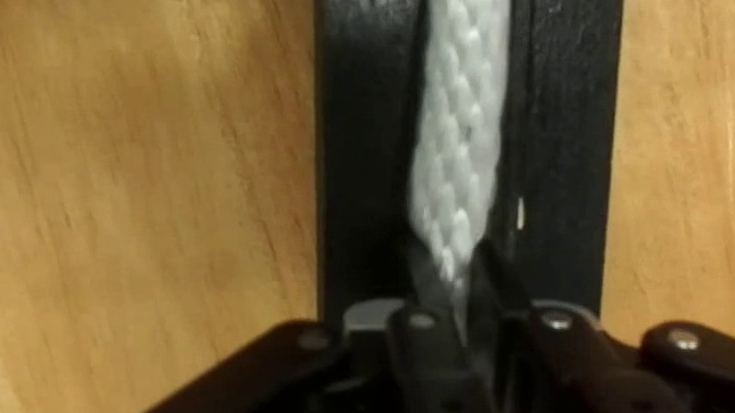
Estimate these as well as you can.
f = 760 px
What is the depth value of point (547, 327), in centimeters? About 12.8 cm.
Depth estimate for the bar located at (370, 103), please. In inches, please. About 6.5 in.
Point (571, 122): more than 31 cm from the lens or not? No.
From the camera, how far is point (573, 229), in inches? About 7.0 in.
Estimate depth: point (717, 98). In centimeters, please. About 24.3 cm.
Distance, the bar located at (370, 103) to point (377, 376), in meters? About 0.065 m.
